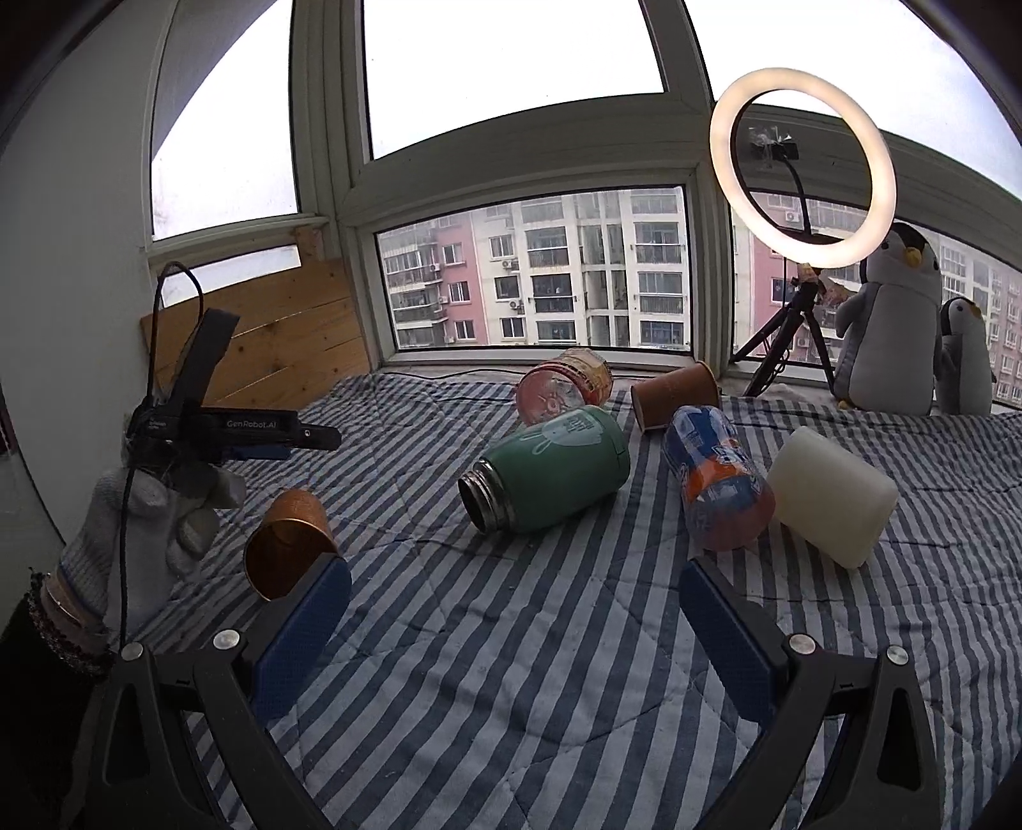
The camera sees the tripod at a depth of 40 centimeters.
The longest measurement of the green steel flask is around 13 centimeters.
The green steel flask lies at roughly 27 centimeters from the camera.
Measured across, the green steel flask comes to 7 centimeters.
